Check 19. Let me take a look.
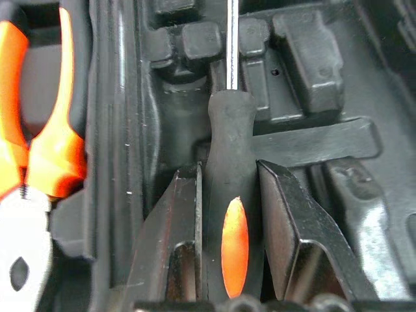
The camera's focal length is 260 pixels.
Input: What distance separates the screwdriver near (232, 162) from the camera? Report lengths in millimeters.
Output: 86 millimeters.
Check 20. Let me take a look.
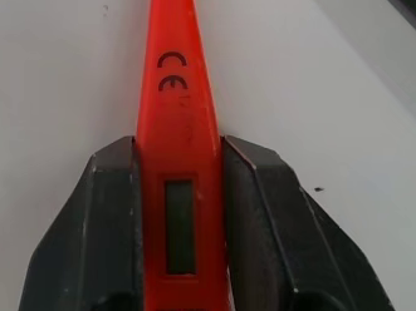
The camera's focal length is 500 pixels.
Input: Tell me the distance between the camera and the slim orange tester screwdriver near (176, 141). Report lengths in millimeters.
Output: 91 millimeters.
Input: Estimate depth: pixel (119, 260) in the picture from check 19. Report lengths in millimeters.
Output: 85 millimeters.
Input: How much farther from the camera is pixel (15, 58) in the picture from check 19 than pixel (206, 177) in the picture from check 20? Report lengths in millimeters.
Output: 30 millimeters.
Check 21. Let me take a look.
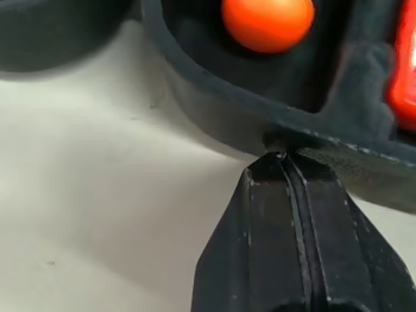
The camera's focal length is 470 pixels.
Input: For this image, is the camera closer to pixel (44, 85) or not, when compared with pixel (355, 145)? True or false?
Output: False.
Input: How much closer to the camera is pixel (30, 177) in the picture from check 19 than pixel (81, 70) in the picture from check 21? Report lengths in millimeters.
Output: 22 millimeters.
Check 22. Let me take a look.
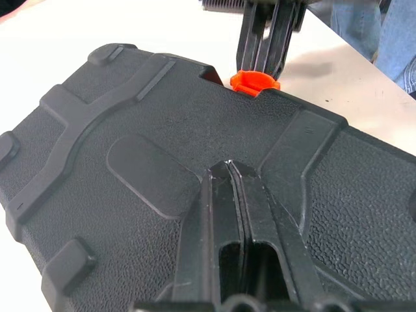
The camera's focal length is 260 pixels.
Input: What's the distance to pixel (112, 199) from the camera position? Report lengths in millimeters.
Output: 117 millimeters.
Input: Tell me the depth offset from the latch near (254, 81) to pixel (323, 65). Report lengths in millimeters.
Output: 59 millimeters.
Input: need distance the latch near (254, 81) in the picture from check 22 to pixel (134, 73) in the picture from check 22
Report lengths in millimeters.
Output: 79 millimeters.
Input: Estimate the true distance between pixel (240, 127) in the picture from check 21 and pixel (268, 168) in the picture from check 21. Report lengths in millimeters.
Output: 11 millimeters.
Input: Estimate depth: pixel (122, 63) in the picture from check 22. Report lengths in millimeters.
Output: 179 millimeters.
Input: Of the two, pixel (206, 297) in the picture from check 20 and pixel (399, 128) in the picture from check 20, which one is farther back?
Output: Pixel (399, 128) in the picture from check 20.
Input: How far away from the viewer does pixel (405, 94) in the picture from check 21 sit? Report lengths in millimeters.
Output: 91 millimeters.
